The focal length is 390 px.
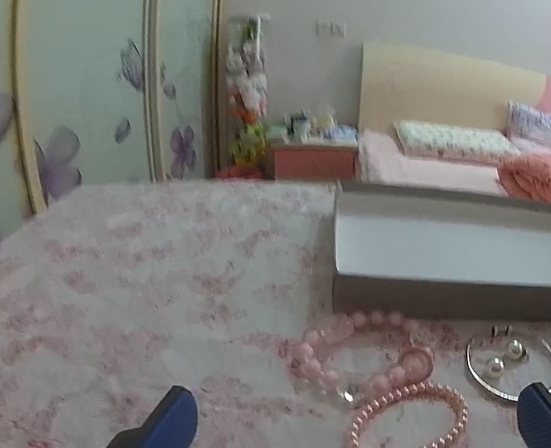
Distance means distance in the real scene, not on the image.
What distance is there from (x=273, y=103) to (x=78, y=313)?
2189 millimetres

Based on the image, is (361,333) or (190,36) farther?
(190,36)

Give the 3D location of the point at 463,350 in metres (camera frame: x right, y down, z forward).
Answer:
(0.122, 0.082, 0.220)

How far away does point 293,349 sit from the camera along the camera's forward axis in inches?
9.22

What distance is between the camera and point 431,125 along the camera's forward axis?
2072 millimetres

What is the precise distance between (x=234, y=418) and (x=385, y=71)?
7.313 feet

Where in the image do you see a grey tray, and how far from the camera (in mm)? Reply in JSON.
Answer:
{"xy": [487, 300], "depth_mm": 238}

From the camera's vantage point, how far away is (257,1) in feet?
6.81

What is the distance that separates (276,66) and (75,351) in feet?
7.34

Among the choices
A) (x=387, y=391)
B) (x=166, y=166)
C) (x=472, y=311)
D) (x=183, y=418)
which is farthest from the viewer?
(x=166, y=166)

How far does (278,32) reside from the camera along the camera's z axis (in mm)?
2140

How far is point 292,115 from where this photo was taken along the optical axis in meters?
2.27

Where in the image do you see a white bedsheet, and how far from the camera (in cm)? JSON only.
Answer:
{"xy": [110, 313], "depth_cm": 27.6}

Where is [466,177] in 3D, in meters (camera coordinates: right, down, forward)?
(0.831, -0.228, 1.559)

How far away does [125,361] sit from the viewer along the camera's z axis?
22.8cm

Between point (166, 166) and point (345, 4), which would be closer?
point (166, 166)

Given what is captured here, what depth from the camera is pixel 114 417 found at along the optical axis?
18.7cm

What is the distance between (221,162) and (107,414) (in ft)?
7.65

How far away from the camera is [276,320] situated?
26.3cm
